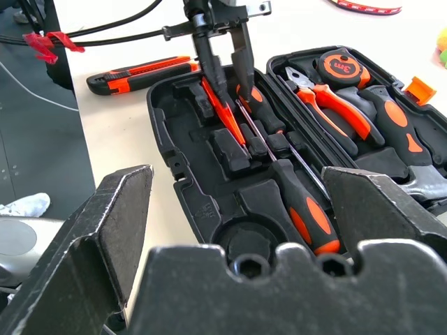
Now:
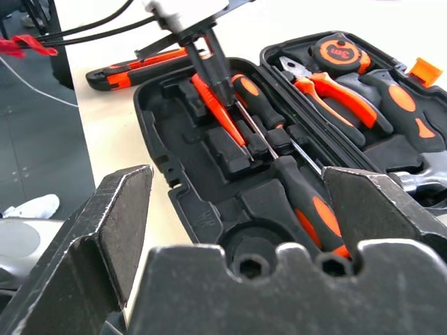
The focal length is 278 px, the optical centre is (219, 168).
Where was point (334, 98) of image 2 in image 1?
[333, 109]
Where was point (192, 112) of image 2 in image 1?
[200, 112]
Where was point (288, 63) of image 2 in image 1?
[293, 74]
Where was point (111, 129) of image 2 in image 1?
[123, 123]
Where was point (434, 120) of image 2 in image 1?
[423, 136]
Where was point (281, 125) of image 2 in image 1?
[281, 131]
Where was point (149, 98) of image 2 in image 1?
[161, 97]
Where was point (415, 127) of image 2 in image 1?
[405, 141]
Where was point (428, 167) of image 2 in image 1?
[414, 179]
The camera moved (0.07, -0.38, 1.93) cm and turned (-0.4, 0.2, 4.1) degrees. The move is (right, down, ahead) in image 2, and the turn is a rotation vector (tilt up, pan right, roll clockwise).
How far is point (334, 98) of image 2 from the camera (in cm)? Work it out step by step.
In image 1: (333, 109)
Lens distortion: small
Without the rotation = (333, 109) rotated by (0.4, -0.2, -4.1) degrees = (327, 99)
Shift in x = 327 - 334 = -7 px, too small to triangulate
Depth by eye ≈ 27.7 cm
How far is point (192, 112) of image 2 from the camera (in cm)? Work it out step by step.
In image 1: (200, 112)
Lens distortion: small
Without the rotation = (200, 112) rotated by (0.4, -0.2, -4.1) degrees = (195, 112)
Shift in x = 195 - 192 = 3 px, too small to triangulate
Depth by eye ≈ 26.6 cm
